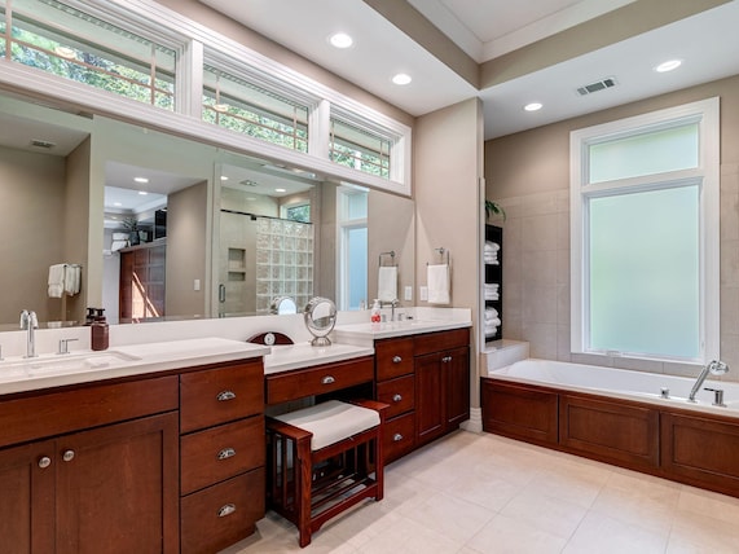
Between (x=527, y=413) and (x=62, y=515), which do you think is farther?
(x=527, y=413)

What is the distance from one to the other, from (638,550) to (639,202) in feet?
9.17

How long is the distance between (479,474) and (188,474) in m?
1.81

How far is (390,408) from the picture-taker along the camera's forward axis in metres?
2.61

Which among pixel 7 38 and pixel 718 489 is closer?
pixel 7 38

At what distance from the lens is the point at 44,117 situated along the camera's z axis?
1778 mm

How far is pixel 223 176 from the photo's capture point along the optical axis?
94.3 inches

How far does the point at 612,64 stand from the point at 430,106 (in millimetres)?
1394

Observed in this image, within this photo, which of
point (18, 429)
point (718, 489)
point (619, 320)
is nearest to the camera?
point (18, 429)

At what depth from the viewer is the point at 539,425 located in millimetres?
3019

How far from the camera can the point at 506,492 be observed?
7.67 ft

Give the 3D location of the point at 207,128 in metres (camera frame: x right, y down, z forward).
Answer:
(-0.93, -0.85, 2.27)

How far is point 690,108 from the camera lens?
3155mm

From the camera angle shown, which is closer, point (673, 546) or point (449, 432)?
point (673, 546)

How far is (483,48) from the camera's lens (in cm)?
320

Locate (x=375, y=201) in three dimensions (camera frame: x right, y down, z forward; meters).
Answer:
(0.06, -0.65, 3.35)

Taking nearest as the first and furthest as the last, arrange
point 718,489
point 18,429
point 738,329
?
point 18,429 < point 718,489 < point 738,329

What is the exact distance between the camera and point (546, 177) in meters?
3.91

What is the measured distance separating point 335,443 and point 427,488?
0.81 m

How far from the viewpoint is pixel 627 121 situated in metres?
3.45

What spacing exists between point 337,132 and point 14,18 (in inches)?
74.8

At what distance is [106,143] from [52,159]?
0.80 ft

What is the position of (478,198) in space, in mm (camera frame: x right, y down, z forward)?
(920, -662, 3320)
